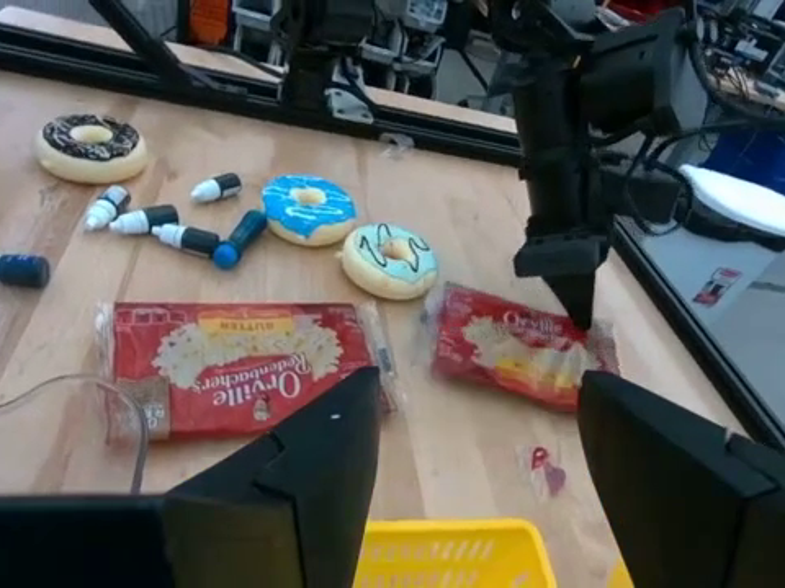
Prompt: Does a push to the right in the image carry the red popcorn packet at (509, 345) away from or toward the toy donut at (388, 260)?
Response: away from

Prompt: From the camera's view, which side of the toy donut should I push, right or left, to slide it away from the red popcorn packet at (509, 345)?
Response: right

